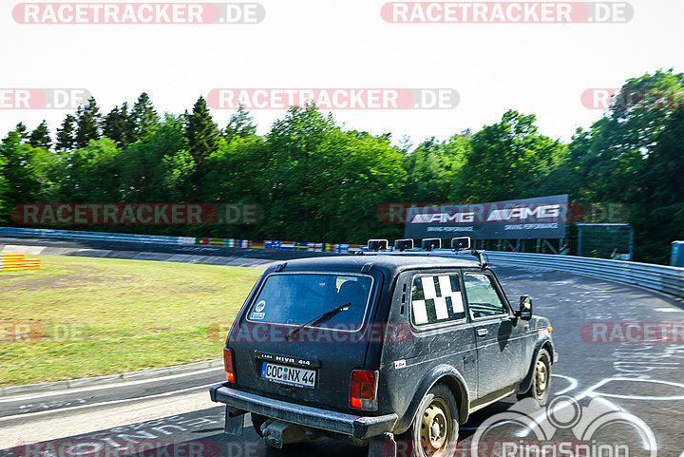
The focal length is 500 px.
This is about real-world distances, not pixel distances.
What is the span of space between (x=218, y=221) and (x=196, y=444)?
62.8 metres

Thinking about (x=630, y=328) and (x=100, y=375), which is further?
(x=630, y=328)

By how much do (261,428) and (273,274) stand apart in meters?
1.45

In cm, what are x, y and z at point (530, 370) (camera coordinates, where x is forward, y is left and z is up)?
(590, -221, -166)

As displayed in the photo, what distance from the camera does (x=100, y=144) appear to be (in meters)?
71.1

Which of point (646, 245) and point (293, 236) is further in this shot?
point (293, 236)

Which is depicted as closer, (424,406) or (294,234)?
(424,406)

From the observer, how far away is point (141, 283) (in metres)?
20.6

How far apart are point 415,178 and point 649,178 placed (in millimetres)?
24624

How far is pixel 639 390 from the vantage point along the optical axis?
692cm

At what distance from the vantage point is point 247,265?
34.8 m

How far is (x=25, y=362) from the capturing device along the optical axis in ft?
26.9

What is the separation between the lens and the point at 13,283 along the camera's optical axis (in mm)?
18723

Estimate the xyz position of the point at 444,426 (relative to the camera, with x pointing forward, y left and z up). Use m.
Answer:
(4.45, -0.91, -1.76)

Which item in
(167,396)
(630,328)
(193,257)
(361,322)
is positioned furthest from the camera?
(193,257)

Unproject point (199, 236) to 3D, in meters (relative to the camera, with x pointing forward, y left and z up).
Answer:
(65.78, 19.00, -1.01)

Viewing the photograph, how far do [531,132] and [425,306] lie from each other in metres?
59.4

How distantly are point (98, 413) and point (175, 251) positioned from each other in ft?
126

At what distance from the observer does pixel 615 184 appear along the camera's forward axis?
45513 mm

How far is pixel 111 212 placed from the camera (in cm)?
6803

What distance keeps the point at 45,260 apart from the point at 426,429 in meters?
31.8

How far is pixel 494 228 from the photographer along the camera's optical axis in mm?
38576

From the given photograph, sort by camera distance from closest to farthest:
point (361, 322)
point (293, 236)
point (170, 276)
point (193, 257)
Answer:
point (361, 322) < point (170, 276) < point (193, 257) < point (293, 236)
